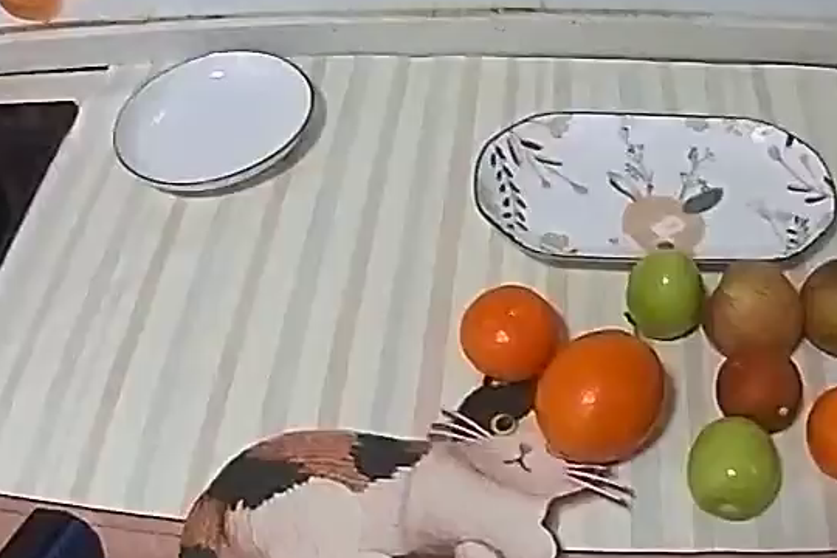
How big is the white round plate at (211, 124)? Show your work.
True size: about 17.6 cm
Edges: (125, 166), (306, 75)
Size in the image = sqrt((306 - 125)^2 + (166 - 75)^2) = 203 px
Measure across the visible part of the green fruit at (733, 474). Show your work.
True size: about 6.1 cm
Edges: (733, 417), (733, 520)
Size in the image = 520 - 417 = 103 px
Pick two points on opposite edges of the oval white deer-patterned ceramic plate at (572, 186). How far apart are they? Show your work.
True size: about 27.9 cm
Edges: (474, 185), (834, 190)
Size in the image = sqrt((834 - 474)^2 + (190 - 185)^2) = 360 px
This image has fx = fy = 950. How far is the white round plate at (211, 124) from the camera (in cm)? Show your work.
Distance = focal length * true size / size in the image = 950 * 17.6 / 203 = 82.4 cm
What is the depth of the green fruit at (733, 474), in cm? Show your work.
Distance = focal length * true size / size in the image = 950 * 6.1 / 103 = 56.3 cm
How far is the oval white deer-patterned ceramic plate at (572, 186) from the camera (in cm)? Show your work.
Distance = focal length * true size / size in the image = 950 * 27.9 / 360 = 73.6 cm
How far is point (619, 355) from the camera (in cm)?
55.8
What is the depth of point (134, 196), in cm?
75.7
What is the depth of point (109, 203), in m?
0.752
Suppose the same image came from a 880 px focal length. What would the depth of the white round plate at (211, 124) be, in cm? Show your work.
Distance = focal length * true size / size in the image = 880 * 17.6 / 203 = 76.3 cm
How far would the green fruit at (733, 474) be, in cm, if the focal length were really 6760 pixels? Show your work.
Distance = focal length * true size / size in the image = 6760 * 6.1 / 103 = 400.3 cm
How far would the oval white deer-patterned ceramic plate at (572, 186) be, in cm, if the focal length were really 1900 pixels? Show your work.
Distance = focal length * true size / size in the image = 1900 * 27.9 / 360 = 147.2 cm
